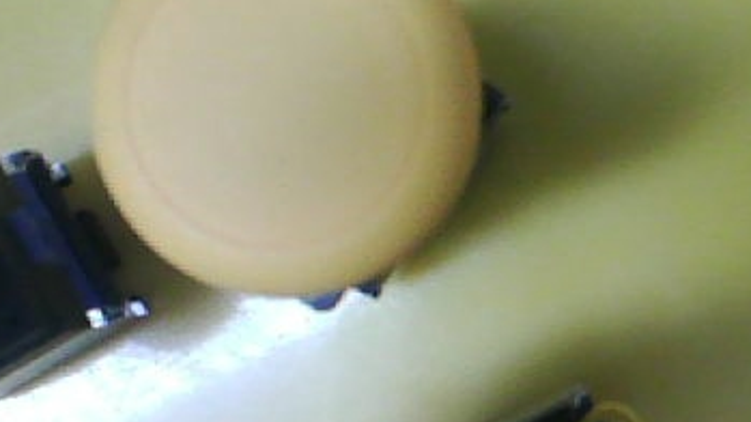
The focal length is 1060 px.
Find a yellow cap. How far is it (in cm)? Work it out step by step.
Position in the image: (289, 80)
Opposite edges: (95, 99), (478, 99)
Apparent span = 478 - 95 = 383 px
True span: about 3.8 cm
Distance from the camera = focal length * true span / apparent span = 1060 * 3.8 / 383 = 10.5 cm
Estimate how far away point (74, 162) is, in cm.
18.0
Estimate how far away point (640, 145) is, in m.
0.177
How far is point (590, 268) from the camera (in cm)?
17.7
